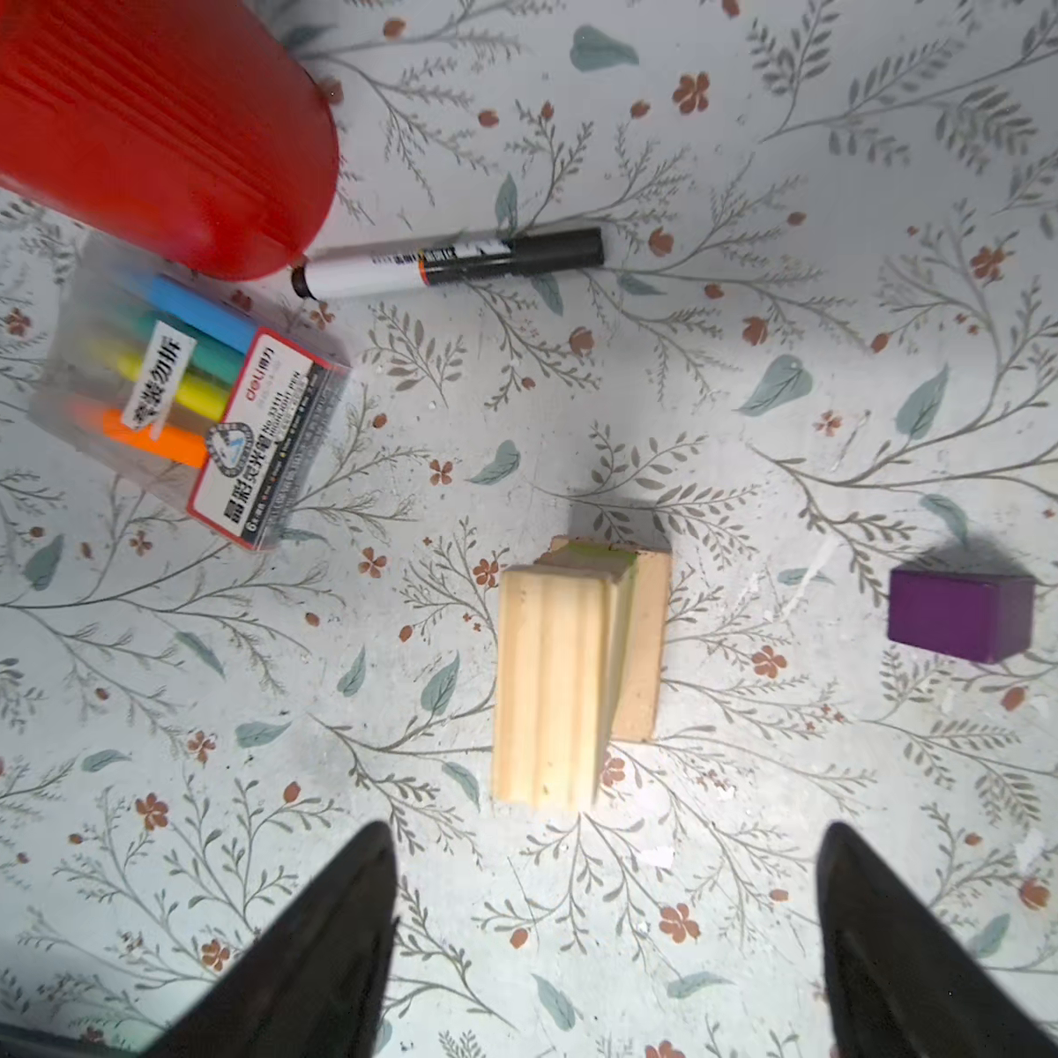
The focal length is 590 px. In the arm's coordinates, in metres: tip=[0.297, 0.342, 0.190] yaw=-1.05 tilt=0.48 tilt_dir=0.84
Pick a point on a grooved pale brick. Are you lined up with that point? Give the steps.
Grooved pale brick: pixel (558, 668)
Spot straight below the gripper: (662, 642)
Gap right in the image ≈ -0.022 m
Gap up in the image ≈ 0.012 m (measured in the arm's xy plane; from this camera angle, the point appears below the landing spot)
Image right, in the arm's axes = (cos(yaw), sin(yaw)) = (cos(-1.05), sin(-1.05)) = (0.498, -0.867)
Image up, in the arm's axes = (-sin(yaw), cos(yaw)) = (0.867, 0.498)
Move = gap right * image right + gap up * image up = -0.022 * (0.498, -0.867) + 0.012 * (0.867, 0.498) = (-0.001, 0.025) m
Goal = tip + move = (0.297, 0.342) + (-0.001, 0.025) = (0.296, 0.367) m
Distance to move = sqrt((-0.001)^2 + 0.025^2) = 0.025 m
Lined up (within 0.02 m)? 0.025 >= 0.02, so no
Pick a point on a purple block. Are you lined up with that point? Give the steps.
Purple block: pixel (962, 611)
Spot straight below the gripper: (662, 642)
Gap right in the image ≈ 0.119 m
Gap up in the image ≈ 0.012 m
Image right, in the arm's axes = (cos(yaw), sin(yaw)) = (cos(-1.05), sin(-1.05)) = (0.498, -0.867)
Image up, in the arm's axes = (-sin(yaw), cos(yaw)) = (0.867, 0.498)
Move = gap right * image right + gap up * image up = 0.119 * (0.498, -0.867) + 0.012 * (0.867, 0.498) = (0.070, -0.097) m
Goal = tip + move = (0.297, 0.342) + (0.070, -0.097) = (0.367, 0.245) m
Distance to move = sqrt(0.070^2 + (-0.097)^2) = 0.120 m
Lined up (within 0.02 m)? 0.120 >= 0.02, so no
